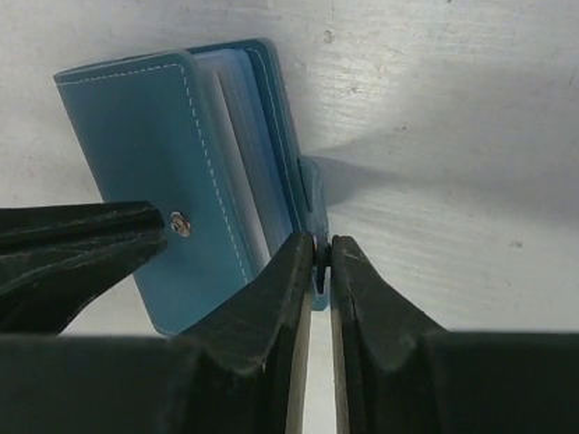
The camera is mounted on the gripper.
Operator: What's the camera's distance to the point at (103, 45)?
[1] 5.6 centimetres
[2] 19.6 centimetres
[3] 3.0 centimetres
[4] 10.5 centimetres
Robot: 2
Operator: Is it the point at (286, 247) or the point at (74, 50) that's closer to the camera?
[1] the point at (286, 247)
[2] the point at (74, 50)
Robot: 1
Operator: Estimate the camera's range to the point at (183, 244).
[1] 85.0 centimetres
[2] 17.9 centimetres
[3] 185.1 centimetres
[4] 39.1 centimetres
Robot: 2
